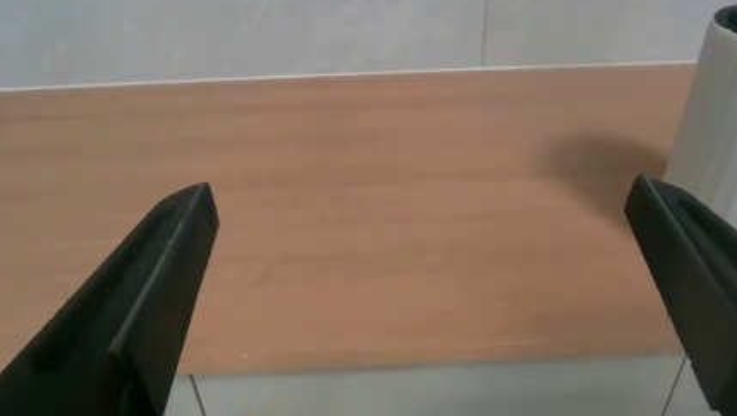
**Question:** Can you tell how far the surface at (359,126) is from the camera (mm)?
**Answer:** 746 millimetres

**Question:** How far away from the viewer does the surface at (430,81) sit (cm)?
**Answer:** 87.8 centimetres

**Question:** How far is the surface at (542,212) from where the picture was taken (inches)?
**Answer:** 22.0 inches

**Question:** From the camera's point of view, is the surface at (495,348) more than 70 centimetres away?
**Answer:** no

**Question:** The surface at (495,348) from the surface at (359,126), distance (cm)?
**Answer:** 40.9 centimetres

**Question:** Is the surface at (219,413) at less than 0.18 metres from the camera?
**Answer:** no

